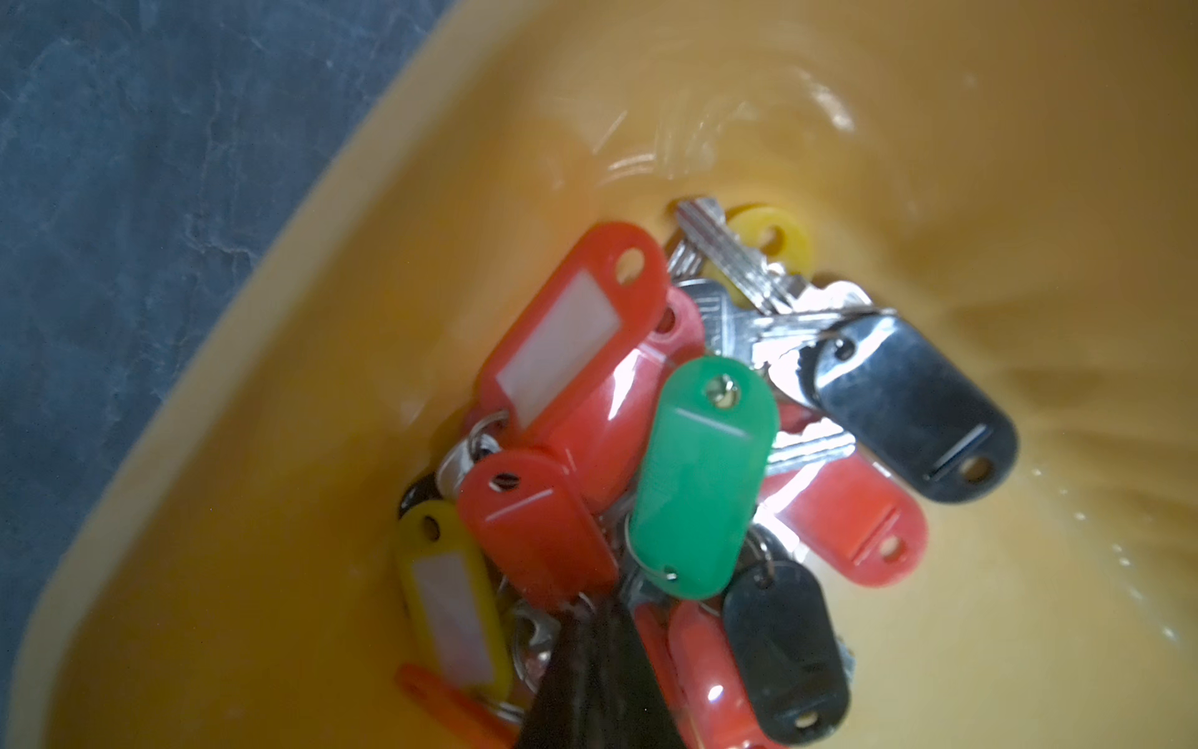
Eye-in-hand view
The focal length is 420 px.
Would the claim 'the red tag at (850,513) sits to the left of the red-tagged key at (596,308) from the camera's view' be accurate? Answer: no
Put a dot at the midpoint of the red tag at (850,513) and the red-tagged key at (596,308): is the red-tagged key at (596,308) to the dot's left or right? Answer: left
Scrolling through this picture from its lower end, which of the red-tagged key at (596,308) or the red tag at (850,513) do you come across first? Answer: the red tag
Reading the picture upward from its lower edge, which comes last, the red-tagged key at (596,308) or the red tag at (850,513)? Answer: the red-tagged key
